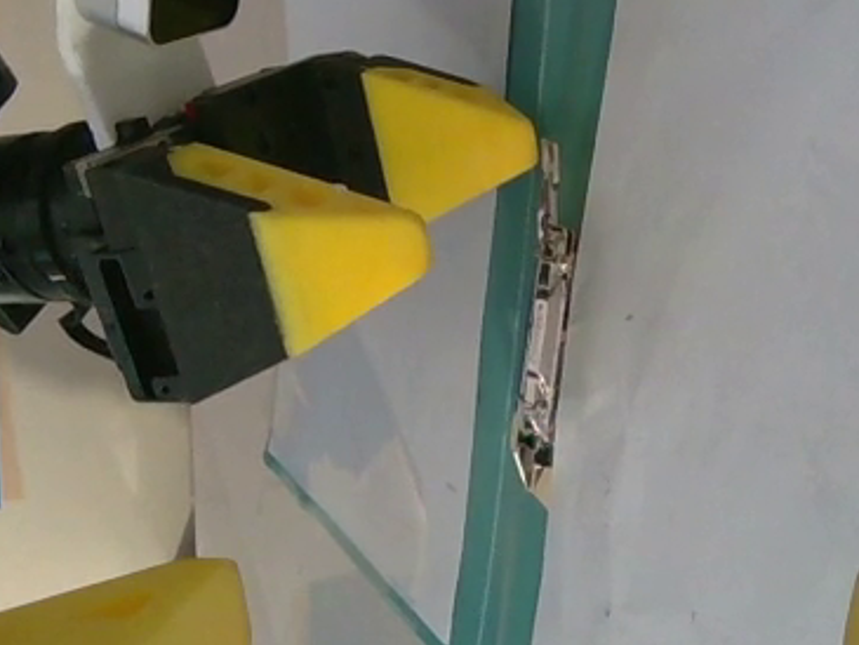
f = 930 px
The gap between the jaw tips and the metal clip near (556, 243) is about 22 centimeters.
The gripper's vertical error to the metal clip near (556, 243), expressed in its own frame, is 6 centimeters down.
